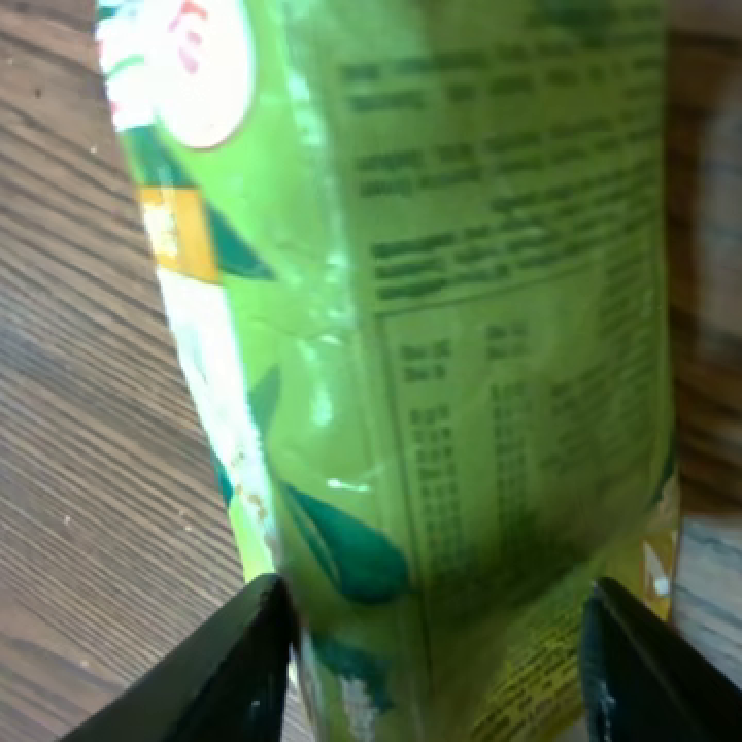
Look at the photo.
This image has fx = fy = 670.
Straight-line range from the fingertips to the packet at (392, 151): 6.4 centimetres.
